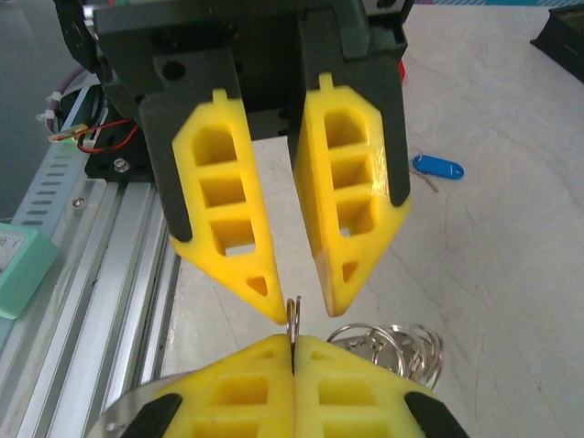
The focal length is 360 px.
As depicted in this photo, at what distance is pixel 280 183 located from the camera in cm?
33.5

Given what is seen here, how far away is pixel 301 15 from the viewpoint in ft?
0.313

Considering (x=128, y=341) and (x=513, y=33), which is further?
(x=513, y=33)

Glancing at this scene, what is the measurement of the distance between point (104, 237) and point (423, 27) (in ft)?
1.606

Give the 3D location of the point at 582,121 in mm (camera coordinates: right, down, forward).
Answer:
(320, -107, 397)

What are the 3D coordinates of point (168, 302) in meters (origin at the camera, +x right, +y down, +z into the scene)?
(-0.093, 0.063, 0.269)

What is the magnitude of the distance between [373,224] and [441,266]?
216 mm

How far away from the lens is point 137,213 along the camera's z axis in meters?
0.312

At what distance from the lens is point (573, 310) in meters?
0.273

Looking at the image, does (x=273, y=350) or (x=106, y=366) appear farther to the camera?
(x=106, y=366)

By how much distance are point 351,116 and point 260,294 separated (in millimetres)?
54

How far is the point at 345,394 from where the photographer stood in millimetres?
72

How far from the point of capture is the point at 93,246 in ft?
0.954

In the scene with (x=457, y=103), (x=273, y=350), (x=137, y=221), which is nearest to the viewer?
(x=273, y=350)

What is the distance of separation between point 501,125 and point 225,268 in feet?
1.307

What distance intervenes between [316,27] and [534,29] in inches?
22.50

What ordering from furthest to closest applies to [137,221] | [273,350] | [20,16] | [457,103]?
[20,16] → [457,103] → [137,221] → [273,350]

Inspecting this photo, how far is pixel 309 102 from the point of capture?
0.096 metres

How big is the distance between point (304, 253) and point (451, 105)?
0.256 meters

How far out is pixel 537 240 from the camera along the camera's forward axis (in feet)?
1.007

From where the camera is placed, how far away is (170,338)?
0.826ft

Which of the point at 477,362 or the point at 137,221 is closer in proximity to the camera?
the point at 477,362

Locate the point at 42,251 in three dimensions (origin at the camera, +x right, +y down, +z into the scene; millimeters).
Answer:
(-186, 24, 263)
